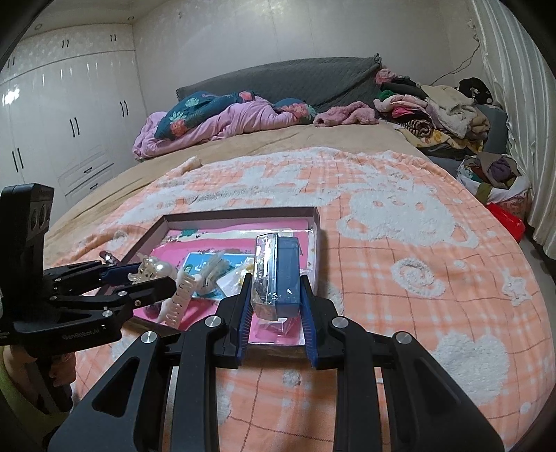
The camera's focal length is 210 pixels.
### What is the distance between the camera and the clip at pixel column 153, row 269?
Approximately 16.3 centimeters.

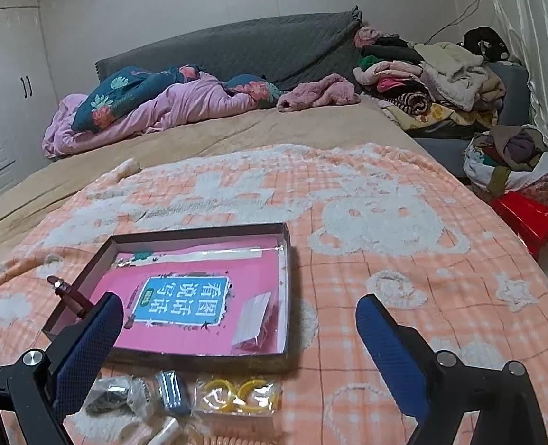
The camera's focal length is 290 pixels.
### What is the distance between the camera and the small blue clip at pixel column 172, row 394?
Approximately 22.2 centimeters.

